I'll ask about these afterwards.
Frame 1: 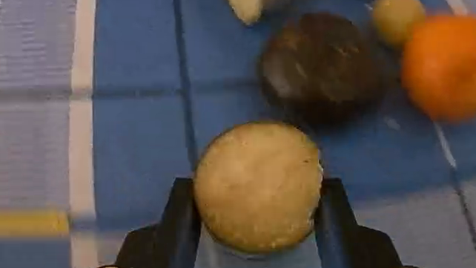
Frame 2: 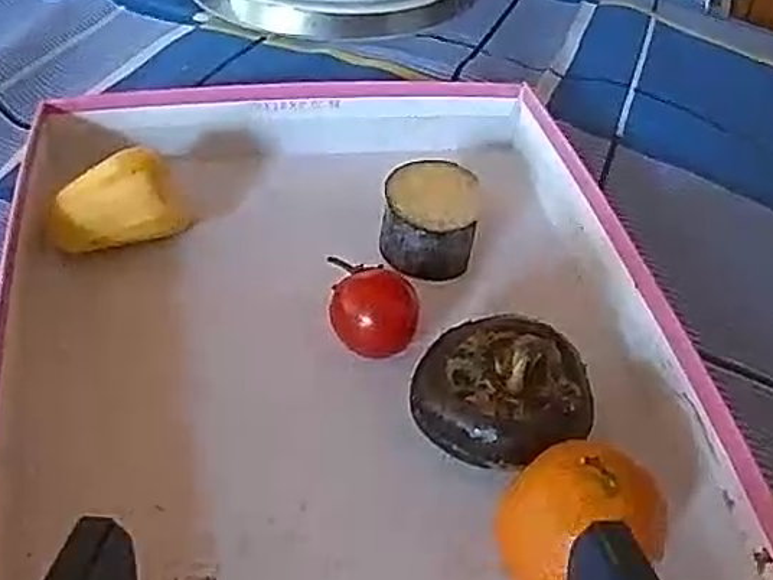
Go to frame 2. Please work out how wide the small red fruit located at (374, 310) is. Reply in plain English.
Roughly 2.6 cm.
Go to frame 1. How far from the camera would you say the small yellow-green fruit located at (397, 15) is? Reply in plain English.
17.5 cm from the camera.
